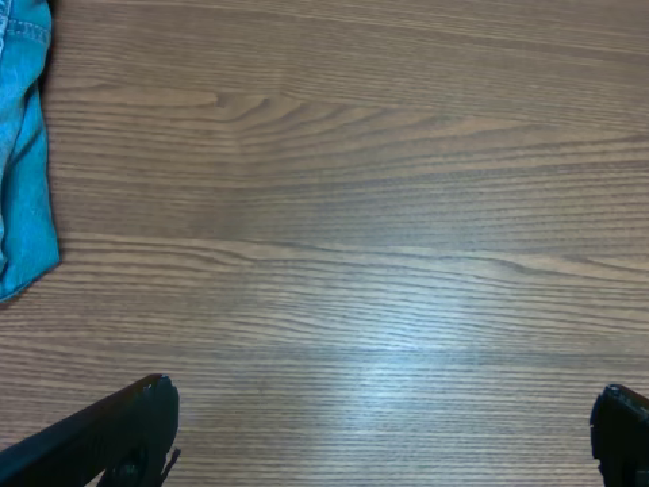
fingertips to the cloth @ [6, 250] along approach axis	0.156 m
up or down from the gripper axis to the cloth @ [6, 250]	down
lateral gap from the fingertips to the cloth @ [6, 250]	0.224 m to the left
